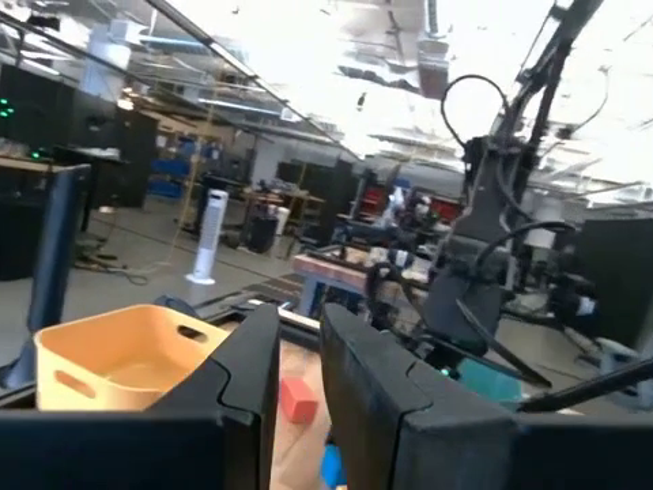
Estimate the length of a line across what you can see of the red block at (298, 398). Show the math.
True span ≈ 5.8 cm
Opposite edges: (298, 377), (298, 422)
Apparent span = 422 - 377 = 45 px
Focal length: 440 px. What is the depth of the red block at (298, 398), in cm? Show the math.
Depth = focal length × true span / apparent span = 440 × 5.8 / 45 = 56.7 cm
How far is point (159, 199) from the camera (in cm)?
587.0
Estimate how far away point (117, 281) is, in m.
3.761
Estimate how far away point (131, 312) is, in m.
0.544
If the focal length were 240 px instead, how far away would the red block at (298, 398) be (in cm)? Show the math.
Depth = focal length × true span / apparent span = 240 × 5.8 / 45 = 30.9 cm
